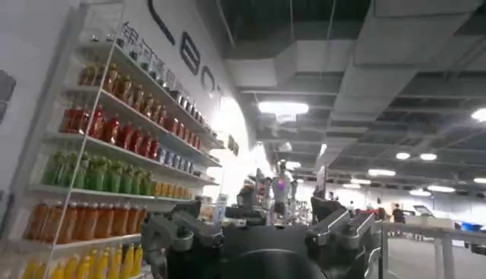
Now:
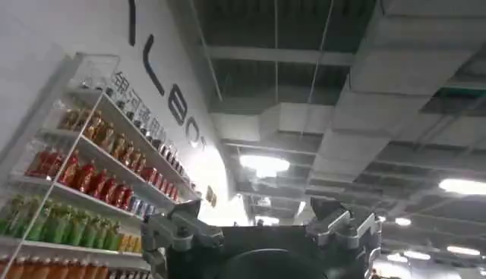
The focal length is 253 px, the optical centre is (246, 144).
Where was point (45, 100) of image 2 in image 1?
[60, 57]
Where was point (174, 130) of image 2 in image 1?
[189, 80]
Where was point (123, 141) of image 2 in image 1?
[142, 93]
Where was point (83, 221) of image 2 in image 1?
[118, 170]
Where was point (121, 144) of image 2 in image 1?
[141, 96]
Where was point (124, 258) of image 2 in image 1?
[160, 202]
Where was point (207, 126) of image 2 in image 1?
[222, 75]
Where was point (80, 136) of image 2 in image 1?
[101, 90]
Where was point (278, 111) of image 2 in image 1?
[294, 51]
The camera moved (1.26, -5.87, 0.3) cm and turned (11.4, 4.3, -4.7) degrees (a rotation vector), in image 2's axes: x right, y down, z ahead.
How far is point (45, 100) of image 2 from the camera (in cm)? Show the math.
In image 1: (60, 57)
Lens distortion: small
With the camera's turn undone = (60, 57) rotated by (-11.4, -4.3, 4.7) degrees = (46, 92)
Shift in y = 92 − 100 = -8 px, too small to triangulate
Depth by eye ≈ 168.1 cm
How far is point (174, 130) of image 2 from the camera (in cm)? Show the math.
In image 1: (189, 80)
Lens distortion: small
With the camera's turn undone = (189, 80) rotated by (-11.4, -4.3, 4.7) degrees = (174, 126)
Shift in y = 126 − 130 = -4 px, too small to triangulate
Depth by eye ≈ 370.1 cm
